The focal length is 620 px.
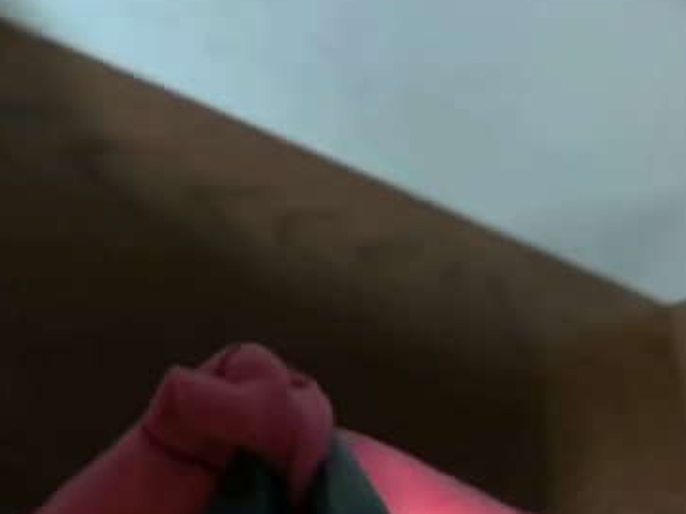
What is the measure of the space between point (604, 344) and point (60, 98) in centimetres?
81.4

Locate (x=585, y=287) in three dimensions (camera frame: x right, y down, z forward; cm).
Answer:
(36.5, 4.6, 97.4)

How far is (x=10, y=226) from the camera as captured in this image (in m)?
0.453

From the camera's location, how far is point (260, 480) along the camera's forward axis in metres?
0.075

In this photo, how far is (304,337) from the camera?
1.974 feet

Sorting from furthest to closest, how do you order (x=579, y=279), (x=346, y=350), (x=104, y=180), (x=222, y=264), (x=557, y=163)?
1. (x=579, y=279)
2. (x=557, y=163)
3. (x=346, y=350)
4. (x=222, y=264)
5. (x=104, y=180)

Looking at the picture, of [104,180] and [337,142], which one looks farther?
[337,142]

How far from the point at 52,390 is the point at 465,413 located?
0.449 meters

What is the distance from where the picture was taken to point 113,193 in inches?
20.32

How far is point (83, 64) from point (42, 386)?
0.943 feet

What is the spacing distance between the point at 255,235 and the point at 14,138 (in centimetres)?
23.0

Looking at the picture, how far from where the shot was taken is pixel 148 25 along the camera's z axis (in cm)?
51.0

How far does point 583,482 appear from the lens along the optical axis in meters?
0.813

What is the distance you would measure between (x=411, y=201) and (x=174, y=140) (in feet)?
1.037

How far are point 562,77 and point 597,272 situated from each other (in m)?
0.483

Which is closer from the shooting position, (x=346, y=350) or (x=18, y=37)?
(x=18, y=37)

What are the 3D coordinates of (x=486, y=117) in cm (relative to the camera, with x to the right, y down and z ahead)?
(14.2, -14.1, 63.5)

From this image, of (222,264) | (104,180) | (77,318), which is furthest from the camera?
(222,264)

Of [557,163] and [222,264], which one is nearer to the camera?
[222,264]

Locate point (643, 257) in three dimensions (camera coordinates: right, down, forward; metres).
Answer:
(0.430, -0.001, 0.932)

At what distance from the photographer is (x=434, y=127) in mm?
645

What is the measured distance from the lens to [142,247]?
0.518 m

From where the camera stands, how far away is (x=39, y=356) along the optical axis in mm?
438
